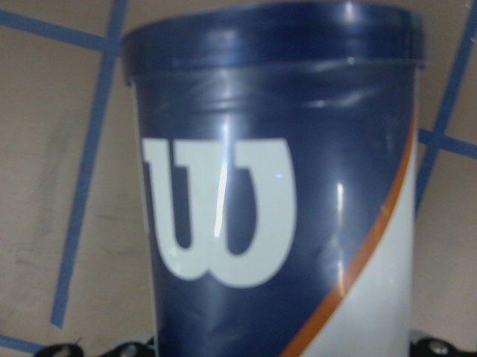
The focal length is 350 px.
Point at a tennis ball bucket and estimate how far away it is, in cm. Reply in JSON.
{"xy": [276, 108], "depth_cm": 10.3}
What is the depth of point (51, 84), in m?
0.237
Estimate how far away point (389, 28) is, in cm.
10.5
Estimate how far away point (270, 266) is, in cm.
13.0
